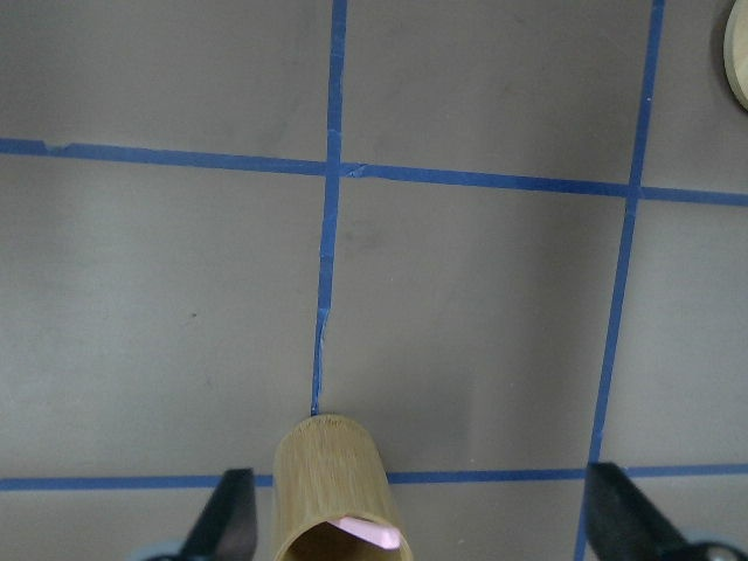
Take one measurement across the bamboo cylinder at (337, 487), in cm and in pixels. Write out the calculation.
Physical size ≈ 7.6 cm
Edge pixels: (274, 487), (388, 487)
Size in pixels = 388 - 274 = 114 px
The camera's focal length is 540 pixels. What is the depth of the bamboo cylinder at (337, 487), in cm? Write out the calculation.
Distance = focal length × physical size / size in pixels = 540 × 7.6 / 114 = 36.0 cm
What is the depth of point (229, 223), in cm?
38.1
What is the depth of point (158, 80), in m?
0.358
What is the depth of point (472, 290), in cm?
41.7
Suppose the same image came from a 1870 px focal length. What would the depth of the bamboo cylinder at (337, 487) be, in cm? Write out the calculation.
Distance = focal length × physical size / size in pixels = 1870 × 7.6 / 114 = 124.7 cm
